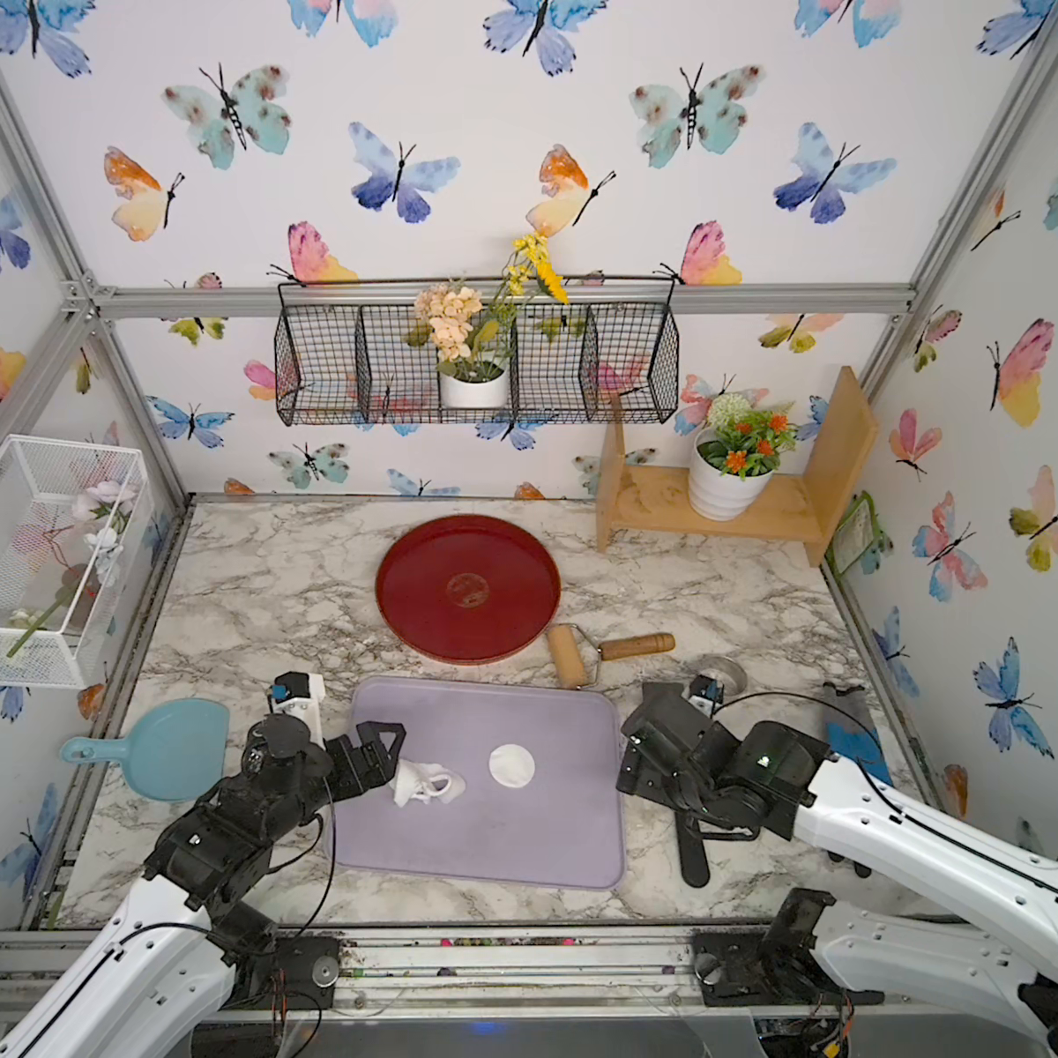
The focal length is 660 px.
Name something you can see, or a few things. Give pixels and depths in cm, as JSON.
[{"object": "wooden shelf", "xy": [656, 502], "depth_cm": 113.0}, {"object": "white ribbed flower pot", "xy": [715, 495], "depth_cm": 105.9}, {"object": "pink artificial flower stem", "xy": [105, 547], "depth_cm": 71.7}, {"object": "red round tray", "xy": [465, 588], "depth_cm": 110.5}, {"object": "teal plastic scoop", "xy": [169, 750], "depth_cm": 92.1}]
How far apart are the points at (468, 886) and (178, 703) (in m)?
0.483
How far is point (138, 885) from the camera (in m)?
0.538
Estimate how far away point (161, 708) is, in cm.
96.2
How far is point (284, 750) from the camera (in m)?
0.595
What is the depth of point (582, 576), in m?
1.128
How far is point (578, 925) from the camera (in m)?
0.800
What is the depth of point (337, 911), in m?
0.800
